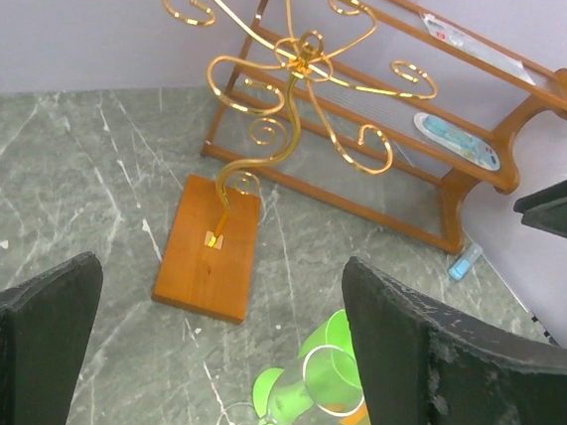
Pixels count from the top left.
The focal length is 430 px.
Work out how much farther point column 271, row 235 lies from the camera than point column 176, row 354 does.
approximately 16.9cm
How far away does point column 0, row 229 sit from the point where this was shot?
approximately 49.0cm
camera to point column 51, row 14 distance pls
approximately 56.7cm
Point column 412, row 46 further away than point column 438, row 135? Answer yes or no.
yes
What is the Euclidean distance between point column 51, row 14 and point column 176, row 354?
approximately 49.5cm
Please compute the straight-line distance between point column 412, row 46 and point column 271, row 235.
approximately 57.7cm
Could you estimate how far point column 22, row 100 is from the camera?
approximately 61.8cm
